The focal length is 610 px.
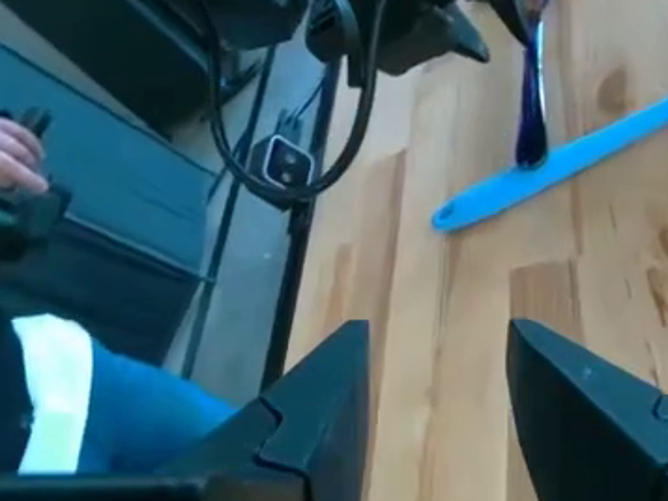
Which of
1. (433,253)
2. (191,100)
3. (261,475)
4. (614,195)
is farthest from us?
(191,100)

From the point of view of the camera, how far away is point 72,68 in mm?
2965

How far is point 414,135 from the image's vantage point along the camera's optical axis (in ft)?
1.482

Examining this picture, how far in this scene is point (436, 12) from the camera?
0.281m

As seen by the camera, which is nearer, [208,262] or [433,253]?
[433,253]

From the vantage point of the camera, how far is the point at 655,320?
269 millimetres

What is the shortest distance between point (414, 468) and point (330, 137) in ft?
0.992

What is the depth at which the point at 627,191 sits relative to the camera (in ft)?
1.003

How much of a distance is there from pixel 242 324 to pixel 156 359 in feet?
1.345

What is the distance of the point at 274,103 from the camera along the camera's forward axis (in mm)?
2650

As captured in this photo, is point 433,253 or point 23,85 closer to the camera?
point 433,253

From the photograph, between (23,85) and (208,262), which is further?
(208,262)

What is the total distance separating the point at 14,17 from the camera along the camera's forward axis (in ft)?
9.160

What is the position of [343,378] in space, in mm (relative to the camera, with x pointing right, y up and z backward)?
(1, -17, -79)

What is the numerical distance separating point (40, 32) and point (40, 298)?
1.510 metres

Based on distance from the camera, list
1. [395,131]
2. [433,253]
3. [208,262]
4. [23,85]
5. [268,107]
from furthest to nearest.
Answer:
[268,107] > [208,262] > [23,85] > [395,131] > [433,253]

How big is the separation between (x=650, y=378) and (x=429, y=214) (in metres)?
0.183

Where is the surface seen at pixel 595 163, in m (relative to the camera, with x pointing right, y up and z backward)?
(0.147, 0.049, -0.327)

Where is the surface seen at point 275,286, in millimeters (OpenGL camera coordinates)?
(-185, -119, -2023)

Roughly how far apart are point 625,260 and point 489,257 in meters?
0.082

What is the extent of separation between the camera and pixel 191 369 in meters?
2.174

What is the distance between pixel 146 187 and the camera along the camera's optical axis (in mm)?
2369

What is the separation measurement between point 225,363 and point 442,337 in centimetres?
178.2
